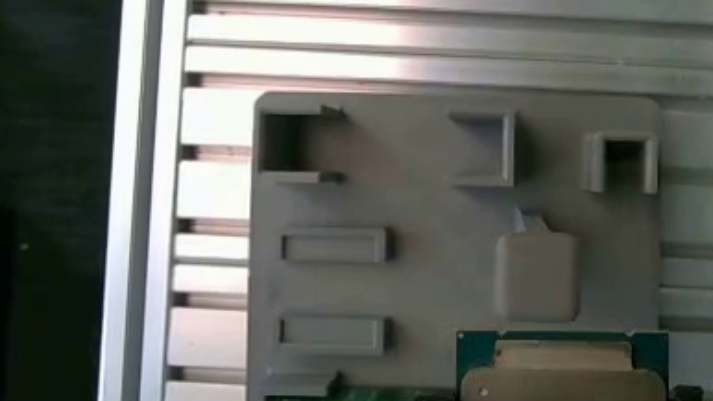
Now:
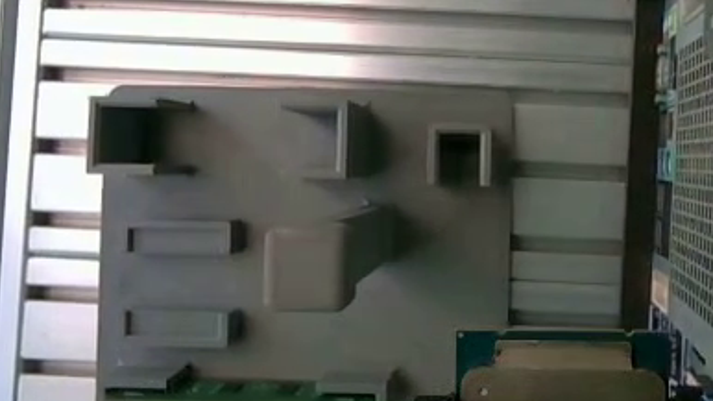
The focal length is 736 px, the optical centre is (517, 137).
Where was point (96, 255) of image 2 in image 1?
[245, 263]
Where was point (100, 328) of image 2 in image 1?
[250, 335]
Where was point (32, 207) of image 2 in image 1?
[177, 214]
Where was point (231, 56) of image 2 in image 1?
[377, 63]
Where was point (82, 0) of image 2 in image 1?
[225, 7]
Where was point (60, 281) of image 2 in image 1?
[204, 288]
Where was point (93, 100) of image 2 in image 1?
[257, 107]
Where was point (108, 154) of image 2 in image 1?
[269, 161]
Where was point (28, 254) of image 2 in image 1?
[174, 261]
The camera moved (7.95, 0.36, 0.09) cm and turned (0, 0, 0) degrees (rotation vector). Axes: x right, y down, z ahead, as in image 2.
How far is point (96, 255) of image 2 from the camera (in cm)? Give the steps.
Match in image 1: (245, 263)
Lens distortion: small
Without the rotation = (245, 263) rotated by (0, 0, 0) degrees = (245, 263)
Shift in x = 245 − 96 = 149 px
Pixels from centre = 245 − 517 = -272 px
Depth = (focal length × move right − pixels from centre × move ahead) / shift = (736 × 7.95 − (-272) × 0.09) / 149 = (5851.2 − (-24.48)) / 149 = 5875.68 / 149 = 39.4 cm
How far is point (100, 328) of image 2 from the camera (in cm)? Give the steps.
Match in image 1: (250, 335)
Lens distortion: small
Without the rotation = (250, 335) rotated by (0, 0, 0) degrees = (250, 335)
Shift in x = 250 − 100 = 150 px
Pixels from centre = 250 − 517 = -267 px
Depth = (focal length × move right − pixels from centre × move ahead) / shift = (736 × 7.95 − (-267) × 0.09) / 150 = (5851.2 − (-24.03)) / 150 = 5875.23 / 150 = 39.2 cm
